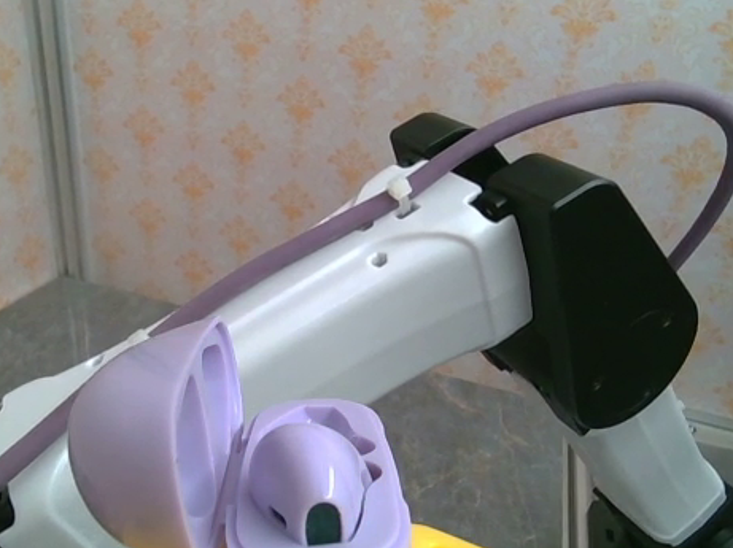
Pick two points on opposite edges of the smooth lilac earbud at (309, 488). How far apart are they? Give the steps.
True size ≈ 1.2 cm
Edge pixels: (309, 423), (309, 544)
Size in the image = 544 - 423 = 121 px
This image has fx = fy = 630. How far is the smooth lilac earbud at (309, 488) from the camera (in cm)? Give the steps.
Depth = focal length * true size / size in the image = 630 * 1.2 / 121 = 6.2 cm
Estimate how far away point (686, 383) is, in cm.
73.3
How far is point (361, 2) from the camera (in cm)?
66.0
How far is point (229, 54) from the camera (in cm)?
73.1
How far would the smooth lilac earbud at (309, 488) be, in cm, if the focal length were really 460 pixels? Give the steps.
Depth = focal length * true size / size in the image = 460 * 1.2 / 121 = 4.6 cm
